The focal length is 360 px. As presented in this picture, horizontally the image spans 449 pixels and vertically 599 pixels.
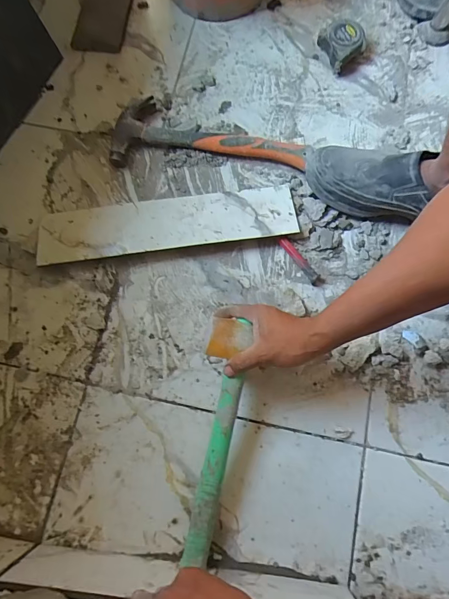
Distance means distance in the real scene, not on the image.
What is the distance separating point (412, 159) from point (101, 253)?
1.550 feet

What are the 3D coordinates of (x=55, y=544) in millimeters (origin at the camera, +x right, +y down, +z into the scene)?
(-223, 322, 473)

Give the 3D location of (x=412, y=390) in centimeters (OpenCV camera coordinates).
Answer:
(26.9, 13.0, 51.3)

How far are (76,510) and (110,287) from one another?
0.31 m

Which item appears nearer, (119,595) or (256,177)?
(119,595)

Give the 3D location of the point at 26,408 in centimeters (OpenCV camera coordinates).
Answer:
(-28.5, 15.6, 51.5)

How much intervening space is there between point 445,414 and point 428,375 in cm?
5.6

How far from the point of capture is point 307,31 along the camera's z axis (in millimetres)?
682

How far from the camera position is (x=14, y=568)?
406 millimetres

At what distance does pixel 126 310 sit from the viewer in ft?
1.80

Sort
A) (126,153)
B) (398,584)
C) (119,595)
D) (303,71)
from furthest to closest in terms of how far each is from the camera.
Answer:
(303,71) > (126,153) > (398,584) > (119,595)

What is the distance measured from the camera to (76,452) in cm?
50.1

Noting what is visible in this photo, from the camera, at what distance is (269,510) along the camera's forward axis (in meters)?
0.48

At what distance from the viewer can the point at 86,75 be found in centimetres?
67.3

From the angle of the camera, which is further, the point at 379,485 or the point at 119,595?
the point at 379,485

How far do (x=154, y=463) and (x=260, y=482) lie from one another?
0.15 metres

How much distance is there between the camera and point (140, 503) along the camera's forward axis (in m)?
0.48

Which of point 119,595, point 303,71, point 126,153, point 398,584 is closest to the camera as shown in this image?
point 119,595

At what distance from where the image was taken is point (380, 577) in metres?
0.46

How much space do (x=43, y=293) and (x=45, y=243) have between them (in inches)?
3.04

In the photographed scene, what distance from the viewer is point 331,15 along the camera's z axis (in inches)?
27.36

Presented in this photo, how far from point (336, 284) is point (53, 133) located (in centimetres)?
55.3

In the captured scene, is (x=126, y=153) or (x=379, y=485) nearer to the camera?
(x=379, y=485)
